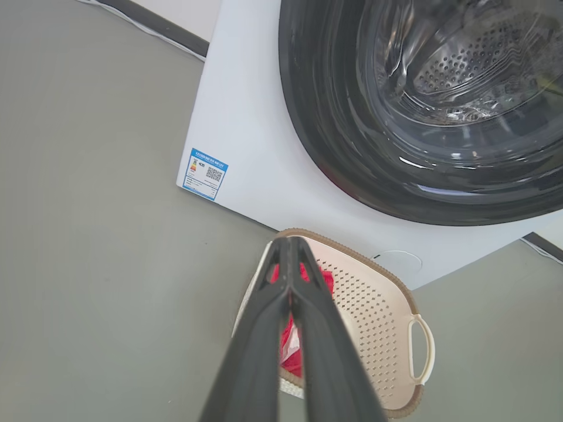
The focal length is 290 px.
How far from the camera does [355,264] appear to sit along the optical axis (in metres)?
0.525

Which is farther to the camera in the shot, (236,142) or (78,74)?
(78,74)

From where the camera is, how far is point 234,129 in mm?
469

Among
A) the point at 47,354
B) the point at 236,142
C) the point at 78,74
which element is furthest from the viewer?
the point at 78,74

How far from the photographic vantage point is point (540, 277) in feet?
3.534

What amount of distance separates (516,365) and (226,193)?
0.921 metres

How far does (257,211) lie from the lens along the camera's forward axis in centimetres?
59.4

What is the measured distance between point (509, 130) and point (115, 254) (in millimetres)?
636

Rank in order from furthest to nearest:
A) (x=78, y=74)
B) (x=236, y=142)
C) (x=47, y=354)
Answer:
(x=78, y=74) > (x=236, y=142) > (x=47, y=354)

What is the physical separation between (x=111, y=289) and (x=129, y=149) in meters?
0.301

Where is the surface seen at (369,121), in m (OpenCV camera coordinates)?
(0.125, -0.128, 0.407)

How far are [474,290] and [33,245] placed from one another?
1066 millimetres

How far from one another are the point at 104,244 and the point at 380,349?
0.495 metres

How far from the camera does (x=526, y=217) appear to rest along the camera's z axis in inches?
17.20

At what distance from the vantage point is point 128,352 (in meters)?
0.400

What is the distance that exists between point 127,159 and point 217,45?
328mm

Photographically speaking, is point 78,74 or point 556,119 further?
point 78,74

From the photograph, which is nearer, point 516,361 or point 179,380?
point 179,380

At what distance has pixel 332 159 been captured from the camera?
0.427m

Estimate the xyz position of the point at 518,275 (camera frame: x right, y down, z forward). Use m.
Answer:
(0.893, 0.241, 1.010)

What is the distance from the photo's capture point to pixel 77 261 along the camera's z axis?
43.9 centimetres

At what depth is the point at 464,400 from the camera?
601 mm

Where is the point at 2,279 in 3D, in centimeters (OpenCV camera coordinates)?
(-38.0, 9.3, 38.5)
